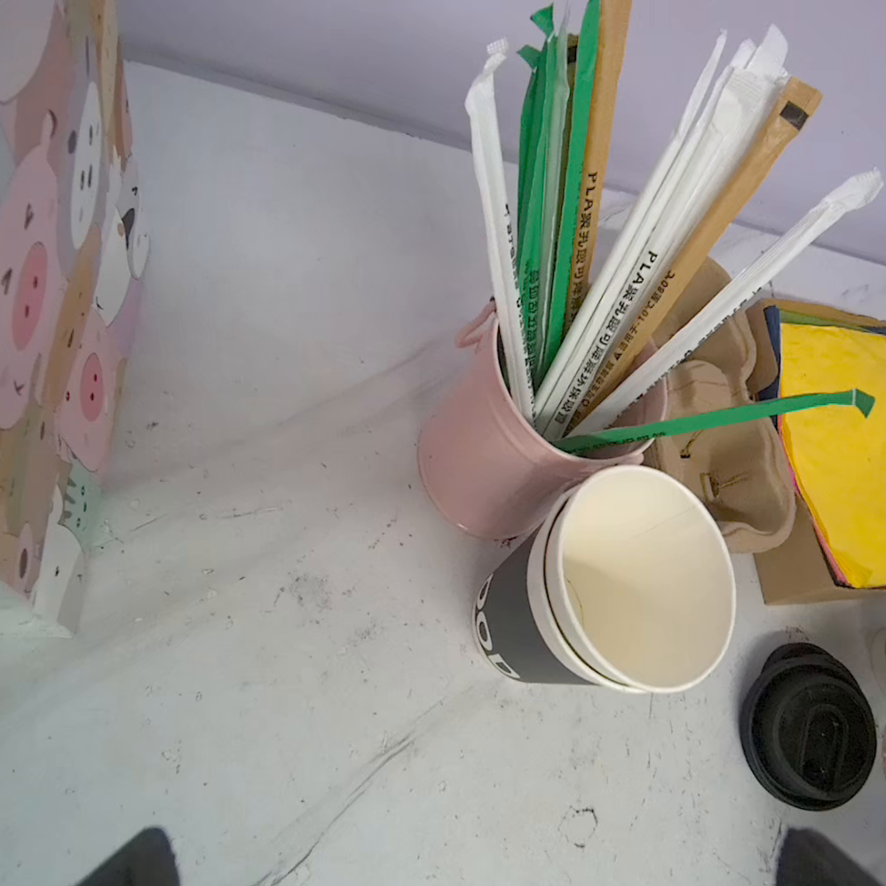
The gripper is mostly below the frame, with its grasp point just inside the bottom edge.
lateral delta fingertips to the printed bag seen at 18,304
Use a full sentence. Laterally, the printed bag seen at 18,304 lies away from the gripper tips by 12.4 centimeters to the left.
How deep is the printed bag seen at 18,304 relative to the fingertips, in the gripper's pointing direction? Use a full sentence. The along-axis distance from the fingertips to the printed bag seen at 18,304 works out to 10.4 centimeters.
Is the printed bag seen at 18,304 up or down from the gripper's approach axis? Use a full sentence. For pointing at the printed bag seen at 18,304, the required vertical shift in the end effector's frame is up.
